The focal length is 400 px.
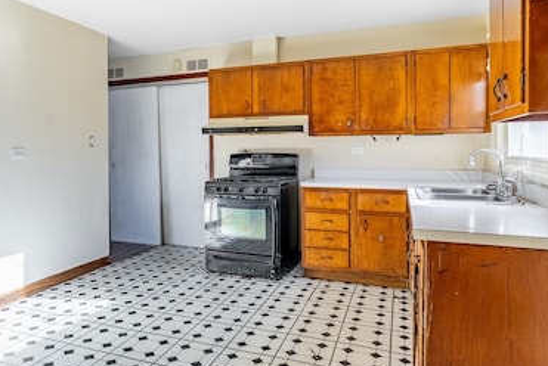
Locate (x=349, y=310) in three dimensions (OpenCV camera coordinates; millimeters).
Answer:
(546, 952, 3172)

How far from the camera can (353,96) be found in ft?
12.6

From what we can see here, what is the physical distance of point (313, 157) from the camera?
4.36 meters

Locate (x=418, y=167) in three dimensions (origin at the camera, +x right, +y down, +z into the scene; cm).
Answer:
(138, -17, 406)

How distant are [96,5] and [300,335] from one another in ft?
10.0

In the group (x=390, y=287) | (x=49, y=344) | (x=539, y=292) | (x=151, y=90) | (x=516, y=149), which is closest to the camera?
(x=539, y=292)

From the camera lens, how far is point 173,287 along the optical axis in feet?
11.8

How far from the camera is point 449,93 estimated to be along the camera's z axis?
363 centimetres

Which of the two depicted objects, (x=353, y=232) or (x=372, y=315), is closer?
(x=372, y=315)

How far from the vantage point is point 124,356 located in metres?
2.41

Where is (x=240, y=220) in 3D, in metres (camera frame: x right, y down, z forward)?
(-0.35, 0.35, 3.91)

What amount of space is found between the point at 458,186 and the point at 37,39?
3802 millimetres

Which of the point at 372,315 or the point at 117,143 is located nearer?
the point at 372,315

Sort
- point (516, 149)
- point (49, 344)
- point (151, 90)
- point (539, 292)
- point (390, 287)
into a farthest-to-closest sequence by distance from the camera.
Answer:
point (151, 90) > point (390, 287) > point (516, 149) > point (49, 344) > point (539, 292)

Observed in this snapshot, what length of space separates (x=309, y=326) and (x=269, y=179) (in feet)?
5.63

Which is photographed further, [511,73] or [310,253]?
[310,253]

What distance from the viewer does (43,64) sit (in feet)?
10.9

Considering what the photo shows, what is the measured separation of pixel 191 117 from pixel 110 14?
1.66 m

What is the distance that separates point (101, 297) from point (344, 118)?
272 centimetres

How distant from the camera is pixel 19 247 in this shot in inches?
126

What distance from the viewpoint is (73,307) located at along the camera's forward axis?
10.1 feet

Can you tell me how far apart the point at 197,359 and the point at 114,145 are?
11.9 feet

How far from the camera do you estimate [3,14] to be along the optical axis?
2.93m
